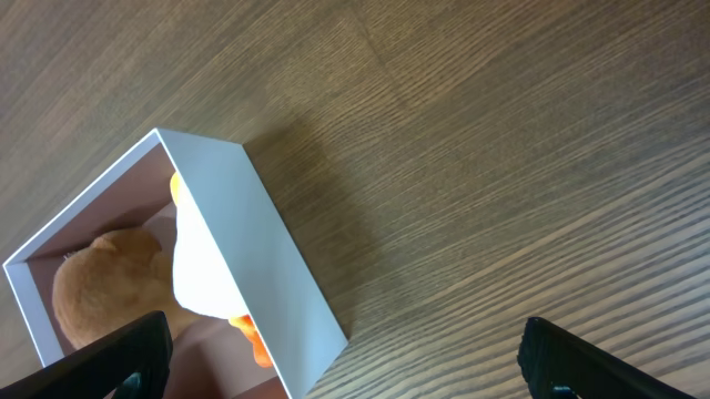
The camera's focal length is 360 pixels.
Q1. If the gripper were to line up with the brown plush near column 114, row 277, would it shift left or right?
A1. left

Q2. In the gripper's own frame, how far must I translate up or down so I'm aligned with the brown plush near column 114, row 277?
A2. down: 4.1 inches

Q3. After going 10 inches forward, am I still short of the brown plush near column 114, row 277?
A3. no

